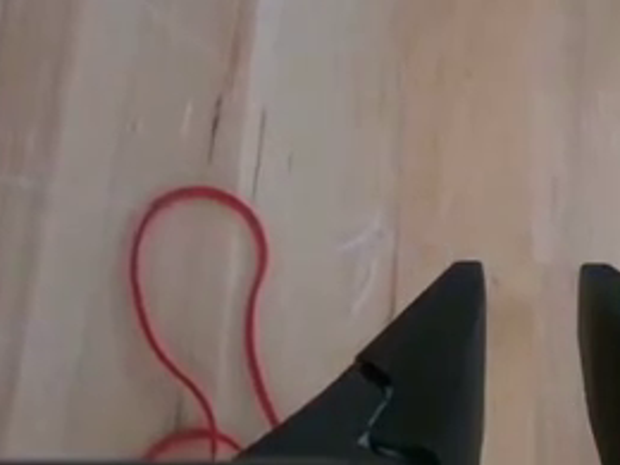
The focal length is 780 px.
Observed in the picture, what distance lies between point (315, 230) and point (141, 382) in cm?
5.7

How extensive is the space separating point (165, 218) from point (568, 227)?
0.120 meters

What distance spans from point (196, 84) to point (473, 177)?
0.084 m

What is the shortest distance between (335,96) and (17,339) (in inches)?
3.98

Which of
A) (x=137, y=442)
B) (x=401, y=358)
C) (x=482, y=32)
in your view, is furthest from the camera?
(x=482, y=32)

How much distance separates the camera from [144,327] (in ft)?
0.669

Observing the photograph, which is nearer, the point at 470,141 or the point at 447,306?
the point at 447,306

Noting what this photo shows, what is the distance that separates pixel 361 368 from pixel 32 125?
0.157m

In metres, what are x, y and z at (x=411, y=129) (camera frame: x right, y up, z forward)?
(0.030, 0.031, 0.231)

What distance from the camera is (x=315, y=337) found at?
0.213 metres

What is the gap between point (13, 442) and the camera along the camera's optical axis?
194 millimetres

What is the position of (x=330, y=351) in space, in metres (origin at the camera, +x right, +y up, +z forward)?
(0.006, -0.031, 0.213)

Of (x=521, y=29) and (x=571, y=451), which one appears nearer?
(x=571, y=451)

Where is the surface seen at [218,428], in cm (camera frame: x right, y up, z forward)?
(-2.1, -4.8, 20.4)

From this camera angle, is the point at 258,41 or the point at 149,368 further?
the point at 258,41

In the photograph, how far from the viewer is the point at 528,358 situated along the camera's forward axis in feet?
0.739

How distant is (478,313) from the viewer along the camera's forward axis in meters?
0.088

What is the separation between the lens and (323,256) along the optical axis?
218 millimetres

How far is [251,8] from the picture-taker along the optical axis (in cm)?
22.7

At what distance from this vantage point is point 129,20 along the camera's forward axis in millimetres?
218

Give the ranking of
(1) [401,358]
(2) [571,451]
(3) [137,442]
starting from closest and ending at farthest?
(1) [401,358] < (3) [137,442] < (2) [571,451]

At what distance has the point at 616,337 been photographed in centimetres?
8.5

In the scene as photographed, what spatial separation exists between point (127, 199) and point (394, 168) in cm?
7.2
